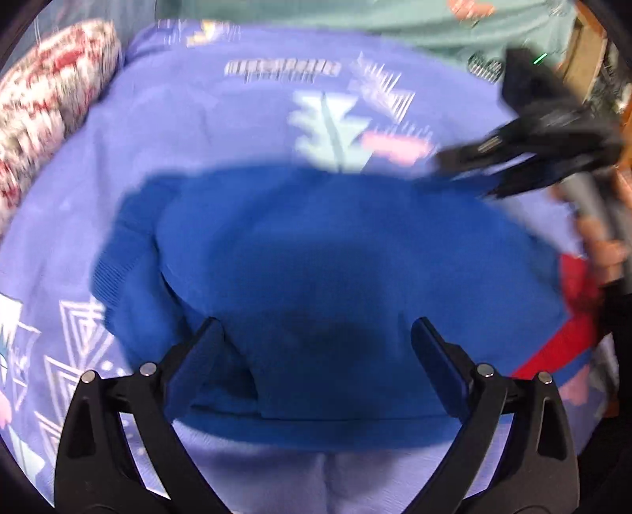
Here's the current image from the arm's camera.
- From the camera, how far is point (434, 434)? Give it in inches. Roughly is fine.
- About 4in from the camera.
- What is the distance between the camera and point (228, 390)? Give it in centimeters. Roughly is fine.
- The camera is 10cm from point (228, 390).
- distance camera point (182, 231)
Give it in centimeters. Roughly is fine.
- It's 11cm away.
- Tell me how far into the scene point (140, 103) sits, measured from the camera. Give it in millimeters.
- Its depth is about 228mm.
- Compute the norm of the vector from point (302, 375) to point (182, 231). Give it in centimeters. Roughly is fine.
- Around 9cm.
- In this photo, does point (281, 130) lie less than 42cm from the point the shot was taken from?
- Yep.
